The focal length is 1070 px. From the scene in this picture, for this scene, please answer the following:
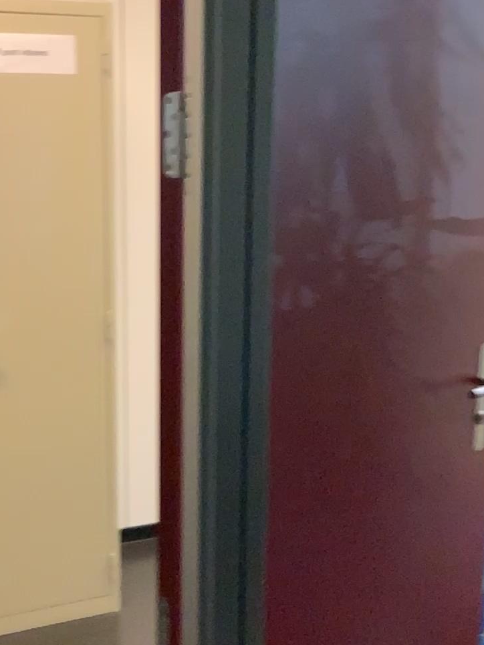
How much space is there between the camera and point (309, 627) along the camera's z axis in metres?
2.01

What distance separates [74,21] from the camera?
3061 mm

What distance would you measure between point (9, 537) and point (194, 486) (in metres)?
1.82

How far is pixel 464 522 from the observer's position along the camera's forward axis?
90.5 inches

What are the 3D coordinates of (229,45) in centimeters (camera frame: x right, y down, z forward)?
(-2, -37, 146)

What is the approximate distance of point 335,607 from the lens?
80.3 inches

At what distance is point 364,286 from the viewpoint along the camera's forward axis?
6.43 feet

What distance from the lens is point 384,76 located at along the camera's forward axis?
1910mm

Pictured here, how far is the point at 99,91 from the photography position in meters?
3.26

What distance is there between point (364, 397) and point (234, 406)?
450mm

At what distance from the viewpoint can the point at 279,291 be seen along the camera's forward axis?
5.09 feet

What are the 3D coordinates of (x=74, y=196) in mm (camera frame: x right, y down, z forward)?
(-496, -372, 3163)

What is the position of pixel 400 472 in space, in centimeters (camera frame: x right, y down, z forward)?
(31, 29, 212)

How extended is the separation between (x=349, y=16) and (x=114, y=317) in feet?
6.87

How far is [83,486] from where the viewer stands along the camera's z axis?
3339 mm
